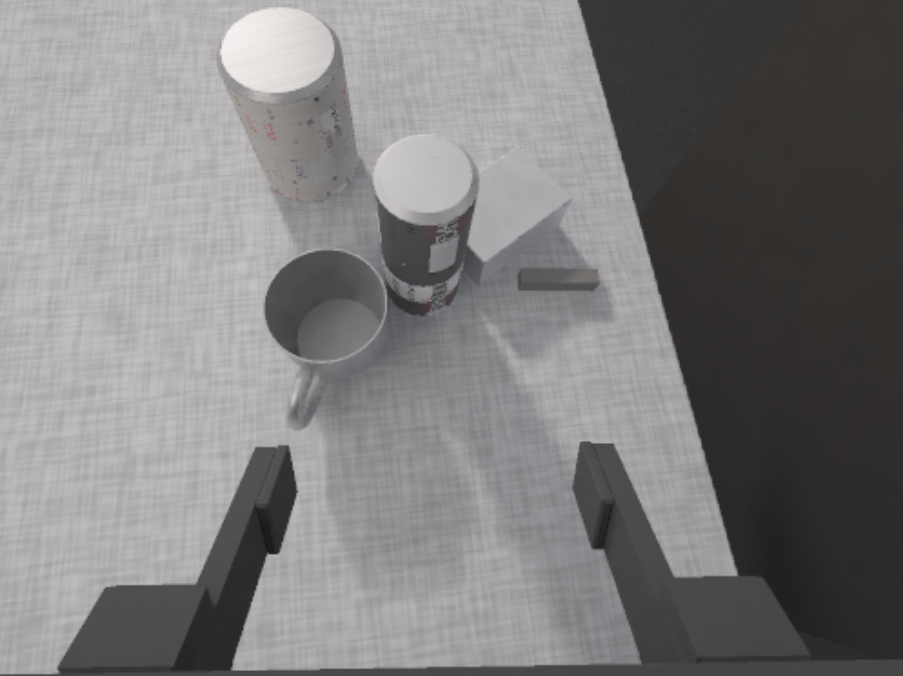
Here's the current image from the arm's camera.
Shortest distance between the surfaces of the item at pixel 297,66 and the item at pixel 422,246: 7.1 cm
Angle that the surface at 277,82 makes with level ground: 1°
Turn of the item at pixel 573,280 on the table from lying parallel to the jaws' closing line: 0°
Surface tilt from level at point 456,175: 0°
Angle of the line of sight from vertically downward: 19°
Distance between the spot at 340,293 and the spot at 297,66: 14.4 cm
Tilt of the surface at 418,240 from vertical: 0°
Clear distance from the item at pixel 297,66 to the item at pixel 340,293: 7.5 cm
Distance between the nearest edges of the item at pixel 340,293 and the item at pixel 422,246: 0.9 cm
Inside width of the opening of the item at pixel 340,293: 7.0 cm
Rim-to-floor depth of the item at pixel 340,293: 6.3 cm
